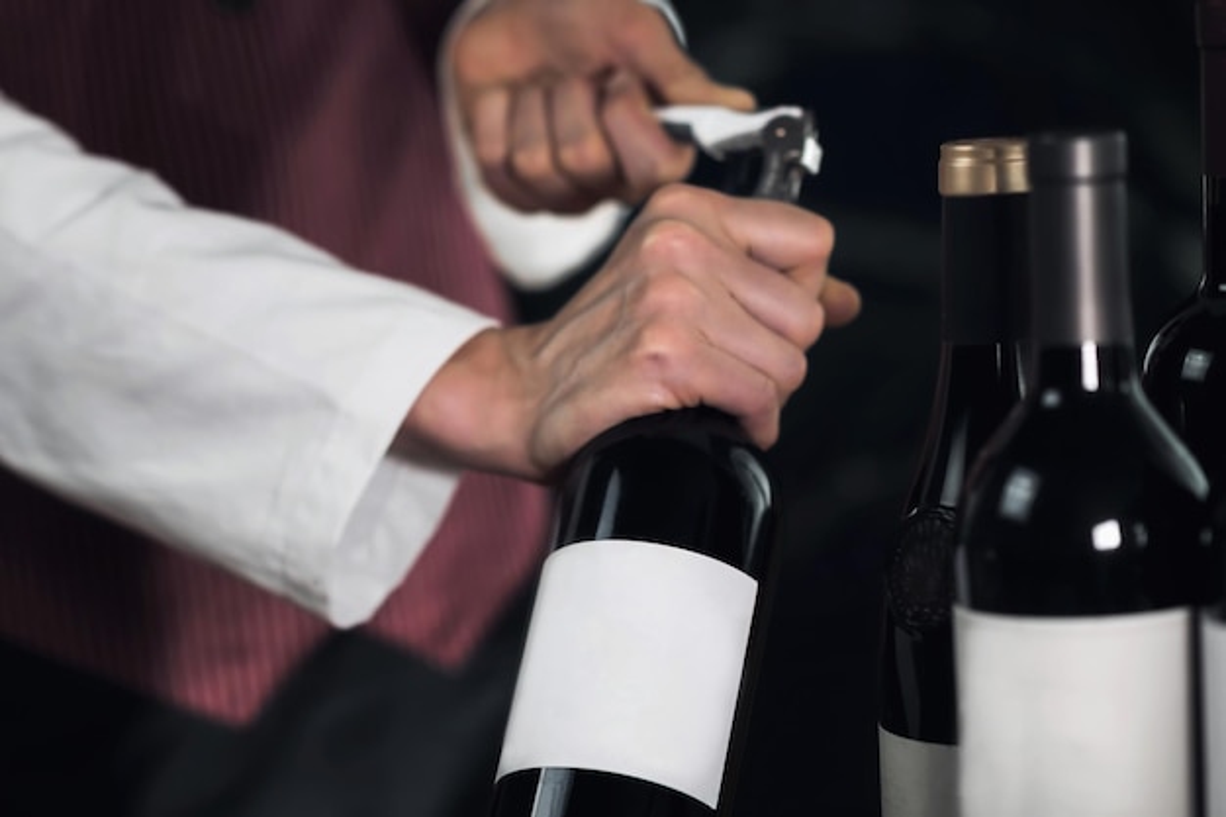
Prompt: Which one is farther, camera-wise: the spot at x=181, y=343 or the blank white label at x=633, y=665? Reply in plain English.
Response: Of the spot at x=181, y=343 and the blank white label at x=633, y=665, the one sitting further away is the spot at x=181, y=343.

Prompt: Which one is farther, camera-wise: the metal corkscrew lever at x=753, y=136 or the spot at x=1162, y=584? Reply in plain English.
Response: Of the metal corkscrew lever at x=753, y=136 and the spot at x=1162, y=584, the one sitting further away is the metal corkscrew lever at x=753, y=136.

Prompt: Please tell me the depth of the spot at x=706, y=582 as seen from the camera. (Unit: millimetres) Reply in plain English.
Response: In camera coordinates, the spot at x=706, y=582 has a depth of 757 mm.

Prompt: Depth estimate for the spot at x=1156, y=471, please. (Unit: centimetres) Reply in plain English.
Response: From the lens, the spot at x=1156, y=471 is about 66 cm away.

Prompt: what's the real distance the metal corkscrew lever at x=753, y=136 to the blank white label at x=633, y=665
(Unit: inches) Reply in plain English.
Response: In the real scene, the metal corkscrew lever at x=753, y=136 and the blank white label at x=633, y=665 are separated by 13 in, point to point.

